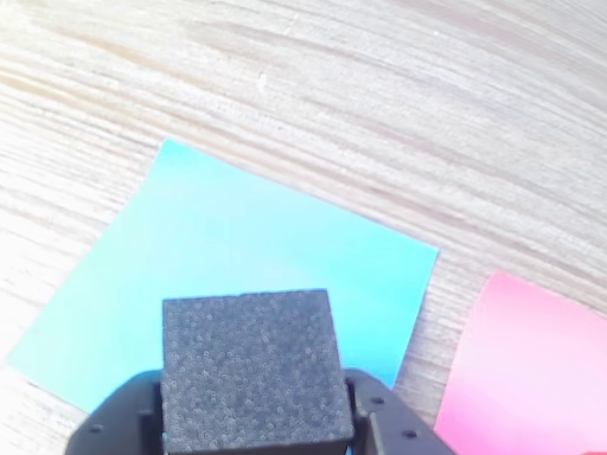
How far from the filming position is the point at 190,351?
0.111 meters

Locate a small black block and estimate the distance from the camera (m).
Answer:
(251, 373), 0.109 m

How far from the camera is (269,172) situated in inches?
7.86

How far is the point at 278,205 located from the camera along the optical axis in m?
0.191

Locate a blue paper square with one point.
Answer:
[222, 244]

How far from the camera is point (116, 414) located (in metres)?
0.100

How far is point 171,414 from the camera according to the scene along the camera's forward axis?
100 millimetres
